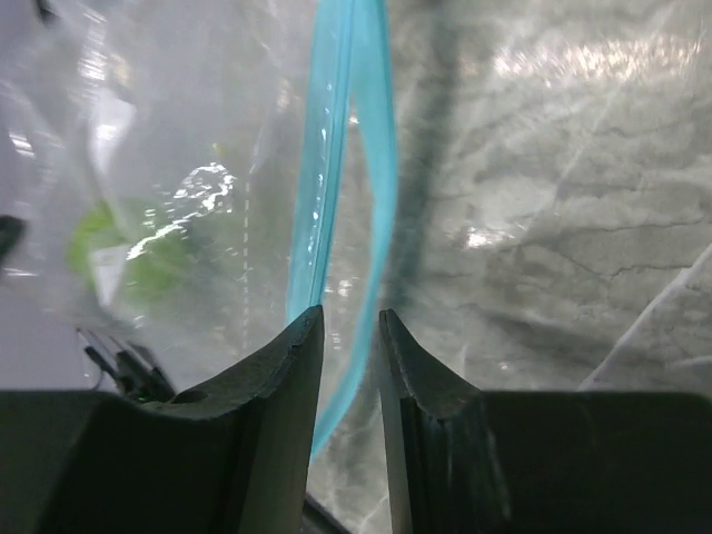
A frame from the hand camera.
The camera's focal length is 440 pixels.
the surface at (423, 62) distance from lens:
6.0 in
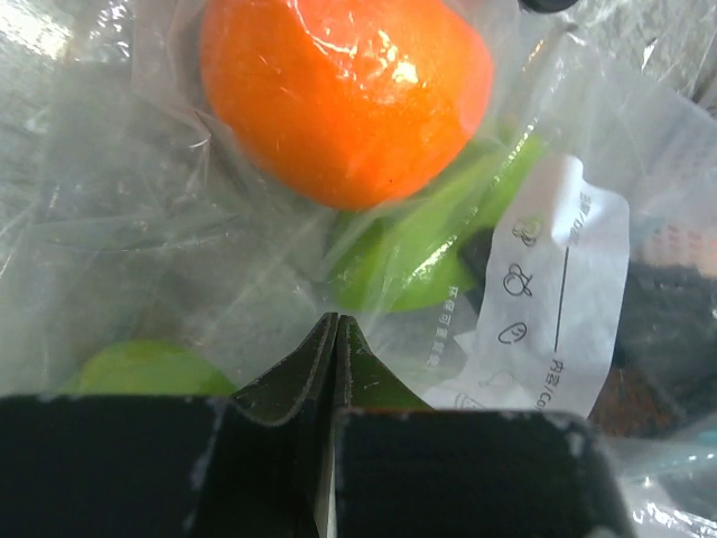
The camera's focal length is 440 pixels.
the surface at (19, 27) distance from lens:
4.2 in
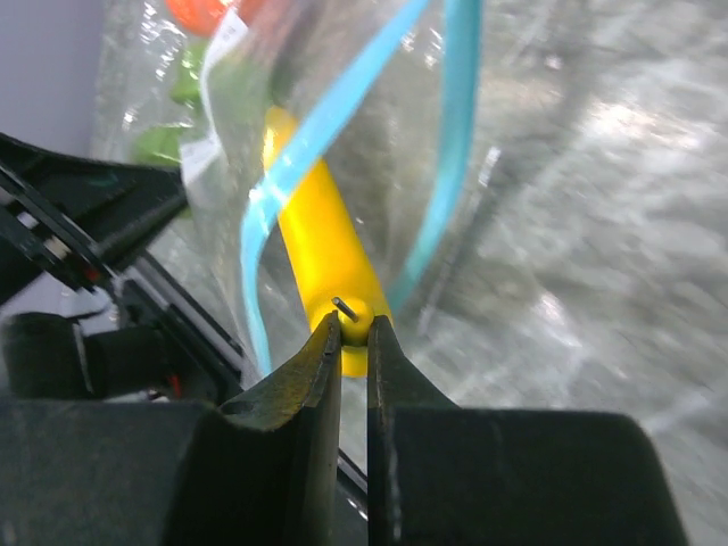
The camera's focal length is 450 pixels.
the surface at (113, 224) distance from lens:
10.1 in
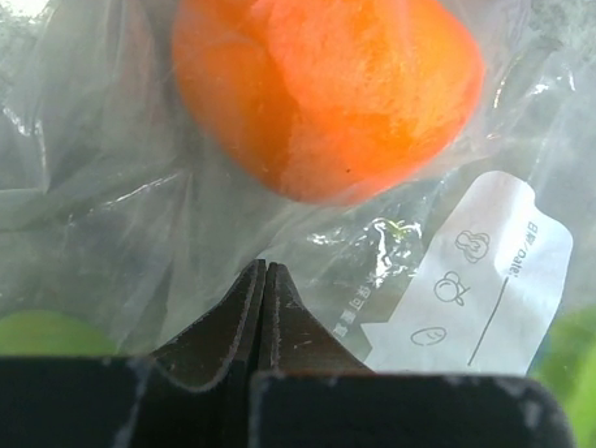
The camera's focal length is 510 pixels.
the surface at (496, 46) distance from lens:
8.4 in
